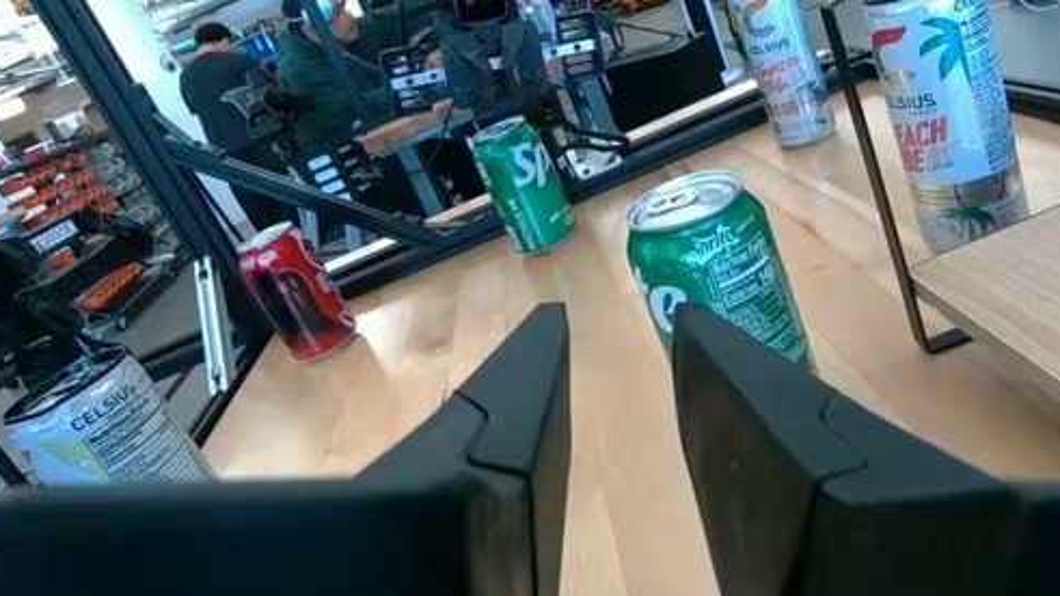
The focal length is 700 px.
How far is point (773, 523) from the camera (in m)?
0.071
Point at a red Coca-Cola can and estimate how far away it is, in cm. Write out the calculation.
Position in the image: (281, 262)
Edge pixels: (262, 234), (332, 350)
Span in the image = sqrt((332 - 262)^2 + (350 - 234)^2) = 135 px
Actual span ≈ 12.4 cm
Depth = focal length * actual span / span in the image = 700 * 12.4 / 135 = 64.3 cm
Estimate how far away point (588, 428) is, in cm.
39.4
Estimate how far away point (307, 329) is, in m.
0.638
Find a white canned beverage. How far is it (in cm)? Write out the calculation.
Position in the image: (780, 46)
Edge pixels: (754, 71), (814, 54)
Span in the image = sqrt((814 - 754)^2 + (71 - 54)^2) = 62 px
Actual span ≈ 5.4 cm
Depth = focal length * actual span / span in the image = 700 * 5.4 / 62 = 61.0 cm
